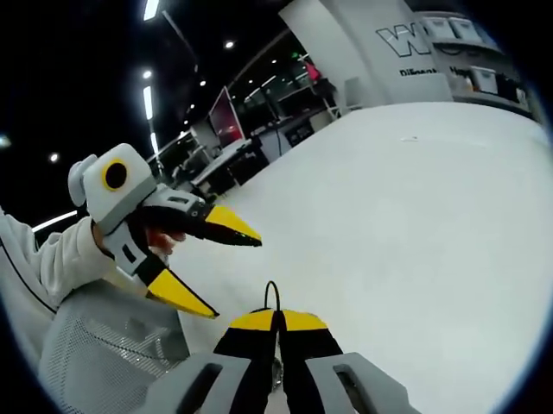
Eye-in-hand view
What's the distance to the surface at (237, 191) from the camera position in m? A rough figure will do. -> 0.58
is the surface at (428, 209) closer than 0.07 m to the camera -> no
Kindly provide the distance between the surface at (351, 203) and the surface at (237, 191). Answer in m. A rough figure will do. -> 0.41
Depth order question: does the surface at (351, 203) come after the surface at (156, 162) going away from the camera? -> no
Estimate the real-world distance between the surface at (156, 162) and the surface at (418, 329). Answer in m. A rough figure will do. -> 4.80
